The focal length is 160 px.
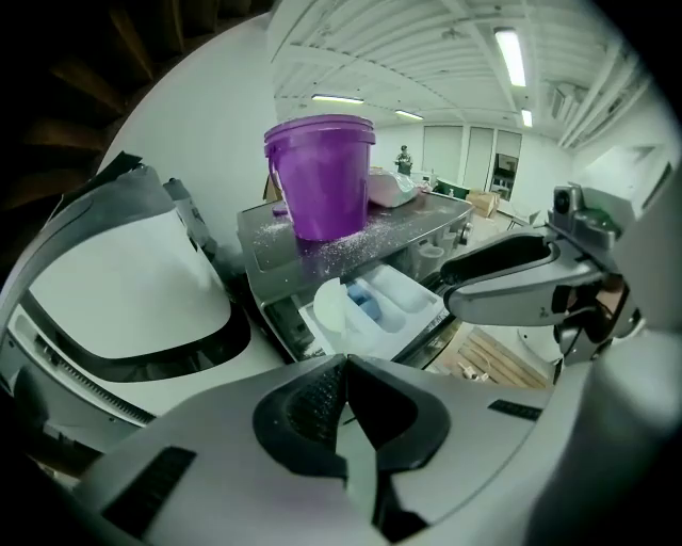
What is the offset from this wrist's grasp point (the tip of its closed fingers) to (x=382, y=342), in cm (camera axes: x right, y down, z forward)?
(3.5, 2.1, 5.9)

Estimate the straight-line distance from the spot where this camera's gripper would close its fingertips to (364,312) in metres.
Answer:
0.101

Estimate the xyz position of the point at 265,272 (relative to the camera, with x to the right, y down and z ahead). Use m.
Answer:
(-0.097, -0.005, 0.191)

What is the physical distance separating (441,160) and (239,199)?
18.414ft

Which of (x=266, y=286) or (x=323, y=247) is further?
(x=323, y=247)

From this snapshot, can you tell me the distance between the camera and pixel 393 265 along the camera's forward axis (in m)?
0.257

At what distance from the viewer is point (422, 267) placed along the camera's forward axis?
11.31 inches

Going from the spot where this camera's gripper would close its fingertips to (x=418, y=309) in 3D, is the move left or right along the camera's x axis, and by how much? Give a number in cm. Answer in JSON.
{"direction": "right", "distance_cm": 8.8}

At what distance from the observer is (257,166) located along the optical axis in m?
1.130

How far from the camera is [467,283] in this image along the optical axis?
0.316 feet

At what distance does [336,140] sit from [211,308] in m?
0.404

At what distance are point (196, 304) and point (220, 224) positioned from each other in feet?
4.208

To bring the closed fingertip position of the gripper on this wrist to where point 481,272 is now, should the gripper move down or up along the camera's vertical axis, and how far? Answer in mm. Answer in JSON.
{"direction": "up", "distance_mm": 57}

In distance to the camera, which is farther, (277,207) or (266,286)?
(277,207)

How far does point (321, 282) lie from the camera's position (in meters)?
0.172

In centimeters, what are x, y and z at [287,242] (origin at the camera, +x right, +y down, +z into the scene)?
(-9.2, -5.5, 25.3)

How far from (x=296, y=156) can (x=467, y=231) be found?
0.432 m

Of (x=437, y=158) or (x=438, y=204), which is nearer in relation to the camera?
(x=438, y=204)

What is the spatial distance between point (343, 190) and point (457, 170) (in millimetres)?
5730

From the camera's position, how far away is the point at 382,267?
0.858 ft

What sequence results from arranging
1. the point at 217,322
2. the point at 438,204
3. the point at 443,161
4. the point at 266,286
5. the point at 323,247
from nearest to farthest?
the point at 266,286 → the point at 323,247 → the point at 217,322 → the point at 438,204 → the point at 443,161

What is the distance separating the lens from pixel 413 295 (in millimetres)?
210

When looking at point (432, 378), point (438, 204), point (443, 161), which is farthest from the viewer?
point (443, 161)

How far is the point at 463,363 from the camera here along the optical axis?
874mm

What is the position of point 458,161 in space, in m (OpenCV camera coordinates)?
(3.371, -3.353, 3.539)

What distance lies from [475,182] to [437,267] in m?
5.456

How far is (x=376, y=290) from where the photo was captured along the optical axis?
0.229 metres
